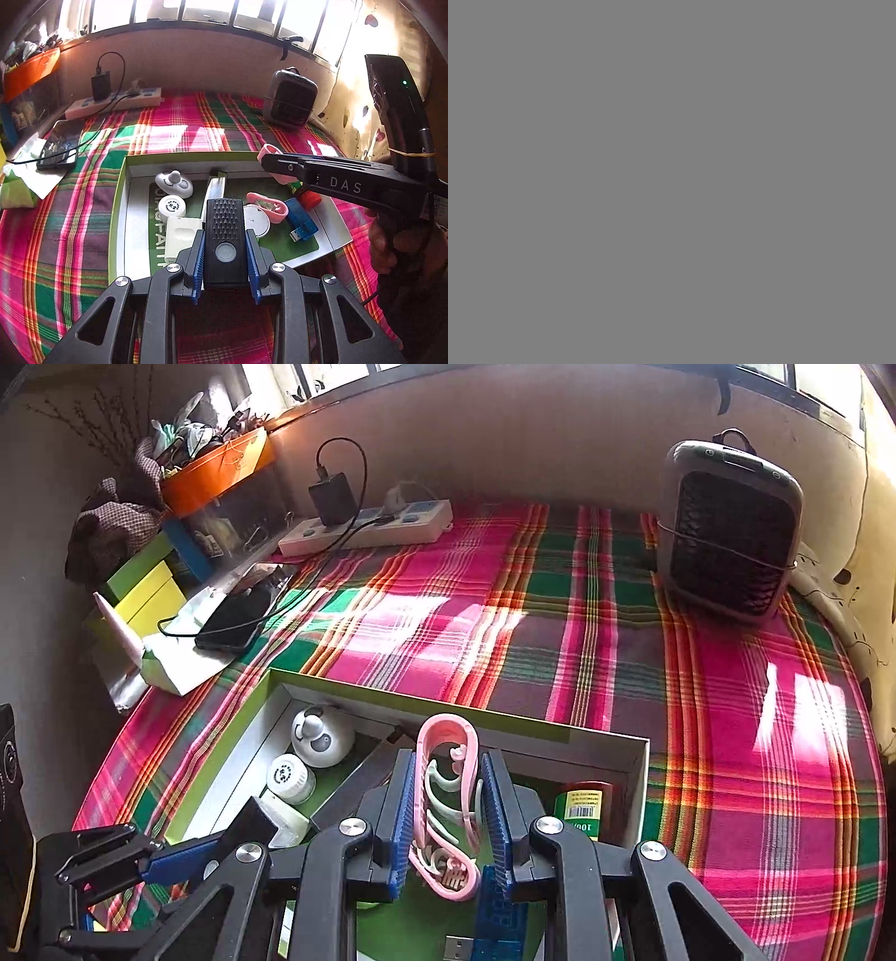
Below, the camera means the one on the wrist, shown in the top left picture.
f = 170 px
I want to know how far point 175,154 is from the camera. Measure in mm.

191 mm.

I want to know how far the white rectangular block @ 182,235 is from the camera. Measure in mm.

142 mm.

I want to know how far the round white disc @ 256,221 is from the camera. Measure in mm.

152 mm.

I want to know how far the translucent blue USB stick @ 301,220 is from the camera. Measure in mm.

187 mm.

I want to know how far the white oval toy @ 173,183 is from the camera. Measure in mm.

177 mm.

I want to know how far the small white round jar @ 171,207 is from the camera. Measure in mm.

161 mm.

